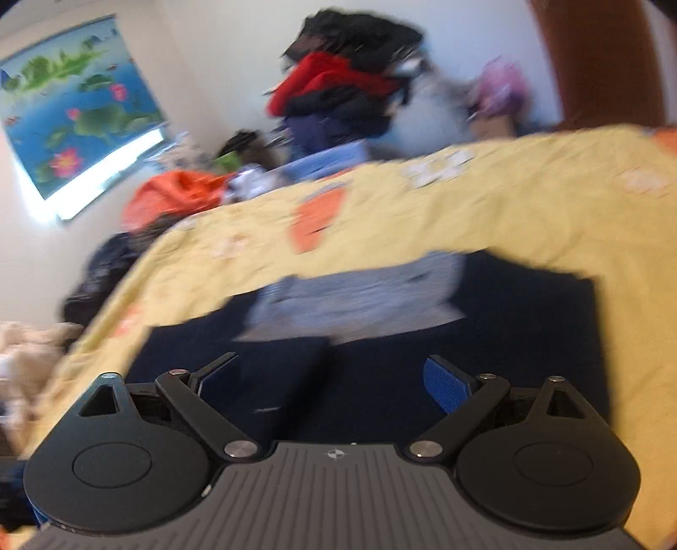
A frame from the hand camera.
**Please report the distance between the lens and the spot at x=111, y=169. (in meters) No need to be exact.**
1.76 meters.

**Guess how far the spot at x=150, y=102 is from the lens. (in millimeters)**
1934 millimeters.

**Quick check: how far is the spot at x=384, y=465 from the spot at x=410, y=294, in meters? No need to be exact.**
0.21 meters.

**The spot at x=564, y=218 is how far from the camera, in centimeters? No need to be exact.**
23 centimeters.

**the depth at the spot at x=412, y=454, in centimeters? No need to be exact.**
6 centimeters.

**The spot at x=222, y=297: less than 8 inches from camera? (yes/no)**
No.

